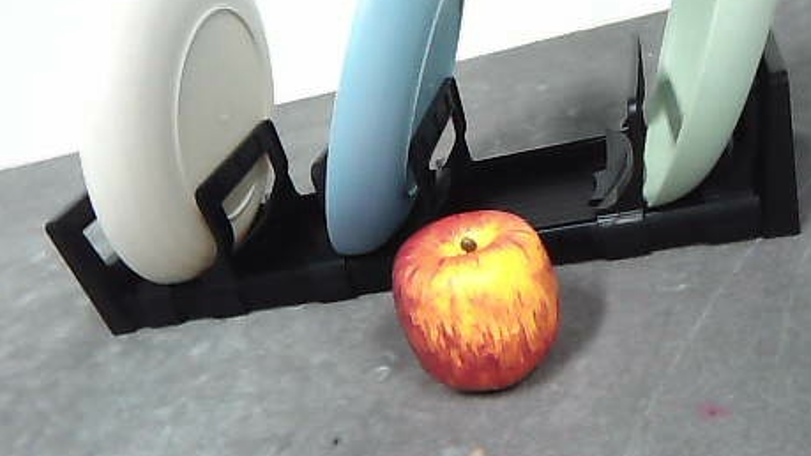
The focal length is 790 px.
For a two-finger grasp, how wide is the apple (inches)?

Around 3 inches

i need the depth for the apple
(in inches)

Around 12 inches

I want to know how far the blue plate at (409, 9) is from the camera. (in inches)

Around 14 inches

